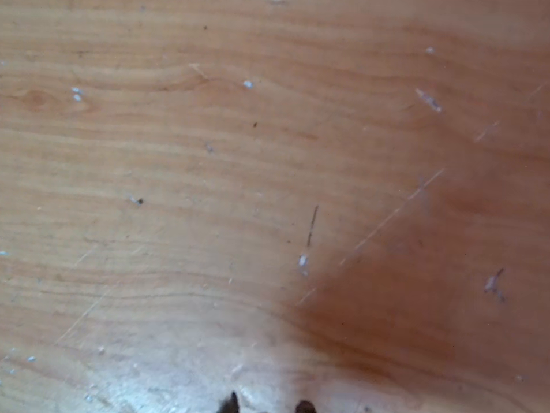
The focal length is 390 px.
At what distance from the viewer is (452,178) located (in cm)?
10.6

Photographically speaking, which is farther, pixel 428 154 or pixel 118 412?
pixel 118 412

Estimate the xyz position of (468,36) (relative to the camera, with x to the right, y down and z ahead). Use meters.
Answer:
(0.051, -0.042, 0.103)

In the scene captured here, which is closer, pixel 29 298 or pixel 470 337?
pixel 470 337

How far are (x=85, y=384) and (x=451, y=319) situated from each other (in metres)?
0.121

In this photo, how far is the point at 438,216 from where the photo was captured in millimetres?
107

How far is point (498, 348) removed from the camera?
10.7cm

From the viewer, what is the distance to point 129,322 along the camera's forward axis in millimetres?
129

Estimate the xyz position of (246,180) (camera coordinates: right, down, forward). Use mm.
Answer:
(-9, -7, 117)

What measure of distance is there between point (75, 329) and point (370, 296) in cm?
10.0

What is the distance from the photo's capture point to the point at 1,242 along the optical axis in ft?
0.448

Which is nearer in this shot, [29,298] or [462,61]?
[462,61]

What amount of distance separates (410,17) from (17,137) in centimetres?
13.1

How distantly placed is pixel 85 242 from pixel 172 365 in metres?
0.048

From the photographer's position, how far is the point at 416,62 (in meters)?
0.105

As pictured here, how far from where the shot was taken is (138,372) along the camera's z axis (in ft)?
0.425

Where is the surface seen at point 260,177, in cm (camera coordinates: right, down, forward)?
(-0.5, -0.8, 11.6)

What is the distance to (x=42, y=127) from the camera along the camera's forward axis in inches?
5.10

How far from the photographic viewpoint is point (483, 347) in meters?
0.108

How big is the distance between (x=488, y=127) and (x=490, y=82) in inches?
0.42
